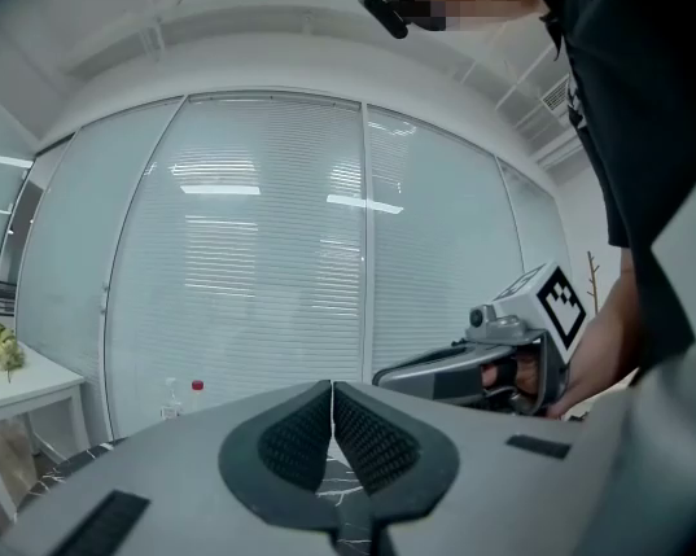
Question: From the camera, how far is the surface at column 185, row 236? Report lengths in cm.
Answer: Looks like 63.2 cm.

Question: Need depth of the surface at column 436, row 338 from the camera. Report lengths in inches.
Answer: Close to 31.9 in.

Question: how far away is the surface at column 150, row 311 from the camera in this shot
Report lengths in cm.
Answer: Close to 54.1 cm.

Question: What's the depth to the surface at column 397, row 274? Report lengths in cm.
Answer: It's about 81.9 cm away.

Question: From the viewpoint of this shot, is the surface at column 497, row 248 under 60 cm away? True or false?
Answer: False

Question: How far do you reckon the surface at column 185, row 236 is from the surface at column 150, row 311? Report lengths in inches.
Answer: About 13.2 in, straight-line.

